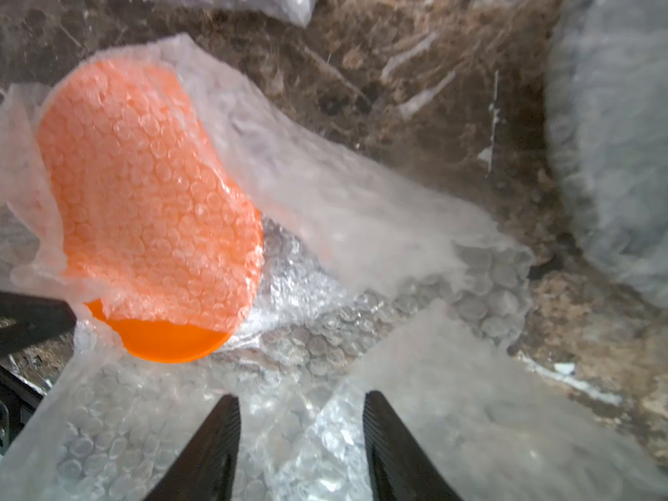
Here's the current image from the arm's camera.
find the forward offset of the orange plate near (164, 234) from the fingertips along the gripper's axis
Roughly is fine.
around 0.07 m
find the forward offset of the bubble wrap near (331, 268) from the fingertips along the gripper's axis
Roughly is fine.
around 0.06 m
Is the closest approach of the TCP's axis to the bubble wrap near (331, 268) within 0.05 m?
yes
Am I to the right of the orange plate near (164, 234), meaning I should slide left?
yes
